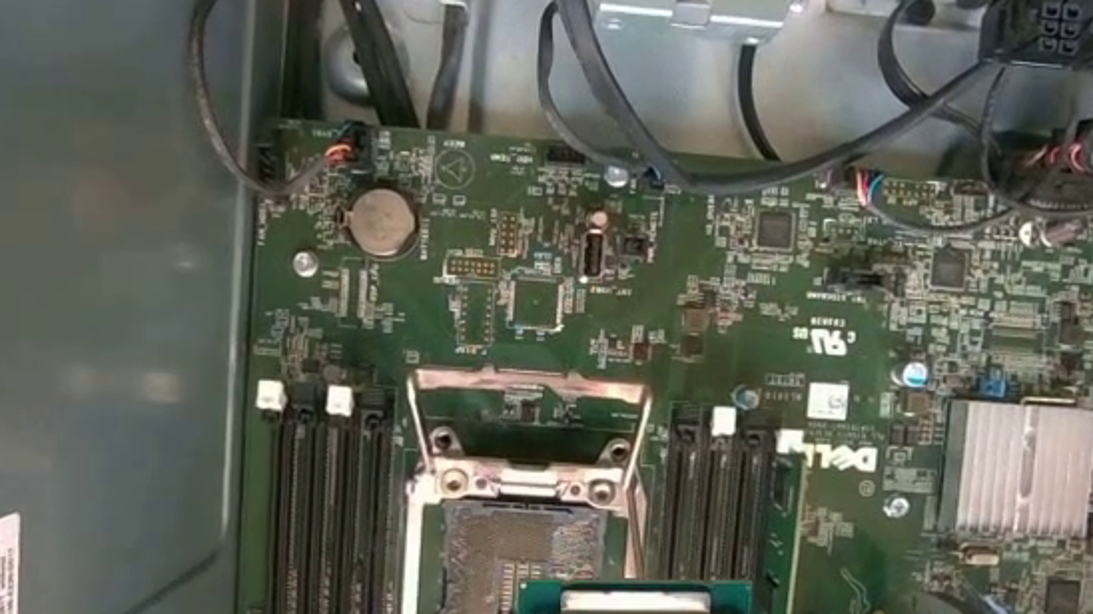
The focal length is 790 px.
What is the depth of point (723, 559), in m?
0.257
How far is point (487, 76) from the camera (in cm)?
26.3
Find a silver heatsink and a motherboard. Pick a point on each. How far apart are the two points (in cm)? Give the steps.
Silver heatsink: pixel (1020, 461), depth ≈ 25.2 cm
Motherboard: pixel (537, 367), depth ≈ 25.5 cm
Difference in the image plane ≈ 15.8 cm
Depth difference = 25.5 − 25.2 = 0.3 cm
Straight-line distance = √(difference in the image plane² + depth difference²) = √(15.8² + 0.3²) = 15.8 cm
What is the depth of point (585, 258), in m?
0.239
